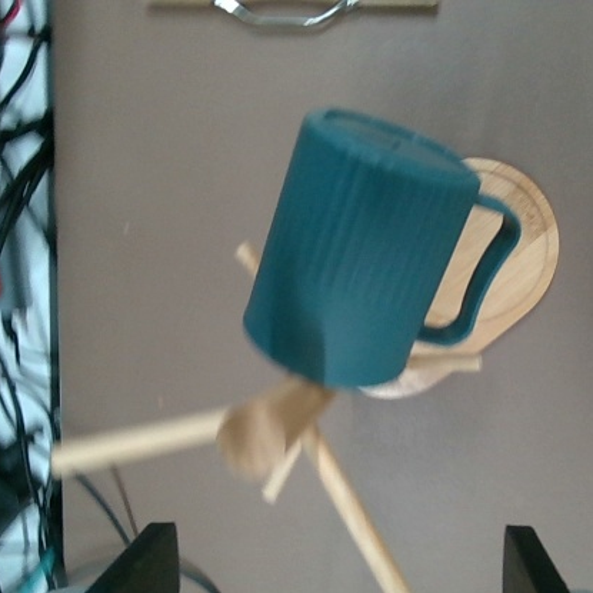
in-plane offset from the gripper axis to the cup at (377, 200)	It's 1 centimetre right and 11 centimetres up in the gripper's frame.
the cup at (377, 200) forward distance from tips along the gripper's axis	5 centimetres.
